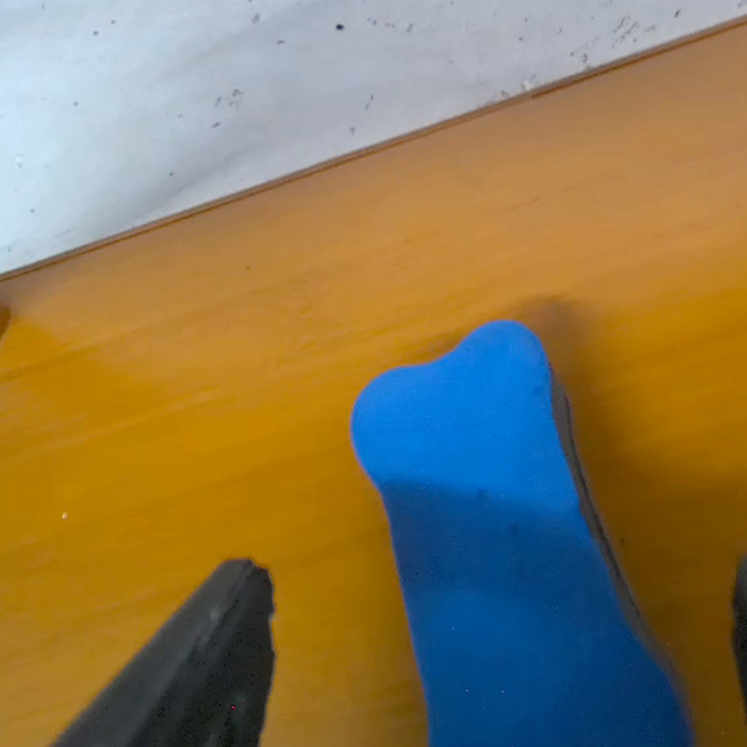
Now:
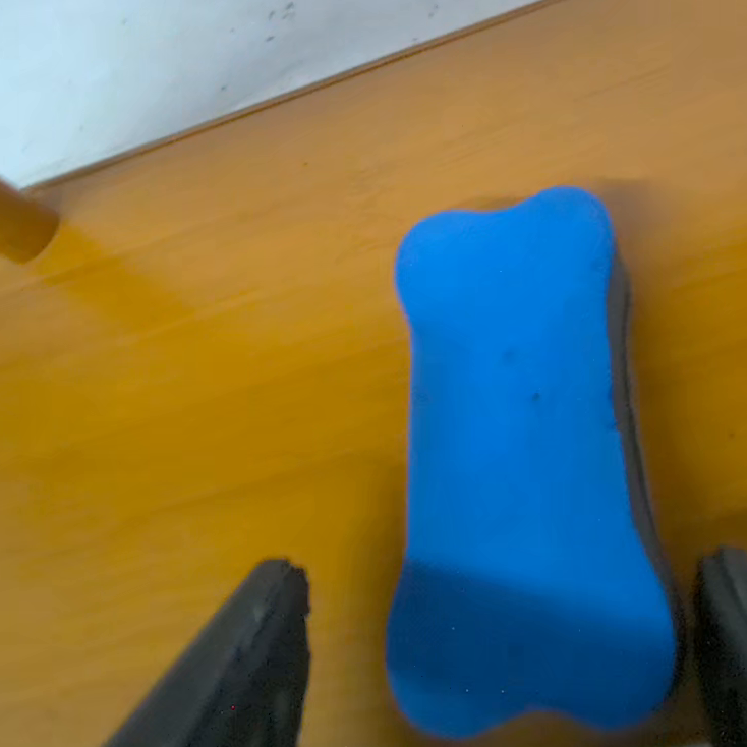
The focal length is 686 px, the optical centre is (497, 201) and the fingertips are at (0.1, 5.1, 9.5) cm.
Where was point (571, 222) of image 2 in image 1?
[509, 358]
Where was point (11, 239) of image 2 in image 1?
out of view
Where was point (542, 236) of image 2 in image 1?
[487, 378]
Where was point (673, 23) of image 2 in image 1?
[585, 135]
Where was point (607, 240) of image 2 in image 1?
[543, 368]
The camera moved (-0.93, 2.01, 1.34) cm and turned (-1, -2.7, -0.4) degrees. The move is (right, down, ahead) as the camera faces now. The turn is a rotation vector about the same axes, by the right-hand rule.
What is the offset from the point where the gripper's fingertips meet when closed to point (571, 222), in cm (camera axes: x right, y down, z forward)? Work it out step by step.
Match in image 1: (509, 358)
Lens distortion: small, but non-square pixels can throw off triangulation
Estimated depth ≈ 11.3 cm
Right of the camera = (x - centre x) · depth / focal length = (571 - 497) · 11.3 / 686 = 1.2 cm
Down from the camera = (y - centre y) · depth / focal length = (222 - 201) · 11.3 / 686 = 0.3 cm
Offset = (right, down, depth) - fingertips = (1.2, 0.3, 11.3) - (0.1, 5.1, 9.5) = (1.1, -4.8, 1.8) cm
Would closing now pinch that exact spot? no
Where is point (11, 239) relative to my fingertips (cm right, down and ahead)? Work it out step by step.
Match in image 1: out of view, so can't triangulate
Estimated depth ≈ 16.6 cm
Right of the camera = (x - centre x) · depth / focal length = (11 - 497) · 16.6 / 686 = -11.8 cm
Down from the camera = (y - centre y) · depth / focal length = (239 - 201) · 16.6 / 686 = 0.9 cm
Offset = (right, down, depth) - fingertips = (-11.8, 0.9, 16.6) - (0.1, 5.1, 9.5) = (-11.9, -4.2, 7.1) cm
Would closing now pinch that exact spot? no
